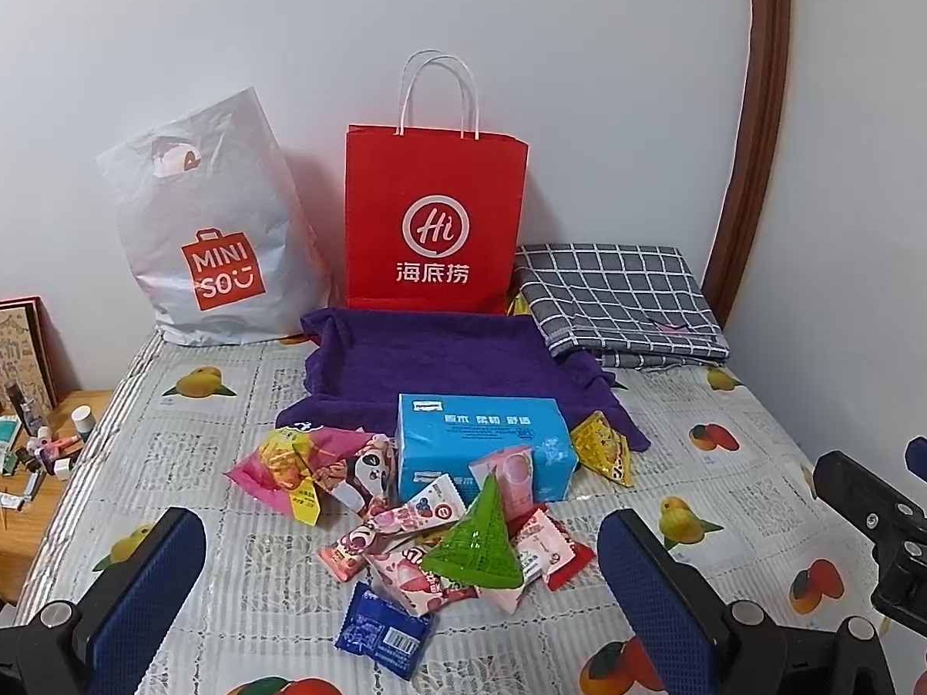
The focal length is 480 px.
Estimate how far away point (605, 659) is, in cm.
28.2
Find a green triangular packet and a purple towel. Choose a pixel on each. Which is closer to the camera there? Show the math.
Green triangular packet: pixel (481, 541), depth ~ 31.8 cm
Purple towel: pixel (442, 363), depth ~ 59.5 cm
Depths: 31.8 < 59.5
Answer: green triangular packet
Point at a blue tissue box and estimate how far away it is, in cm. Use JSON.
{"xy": [481, 447], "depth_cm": 39.0}
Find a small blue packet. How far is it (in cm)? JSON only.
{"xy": [384, 628], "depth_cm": 28.8}
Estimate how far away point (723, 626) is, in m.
0.060
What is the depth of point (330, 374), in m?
0.525
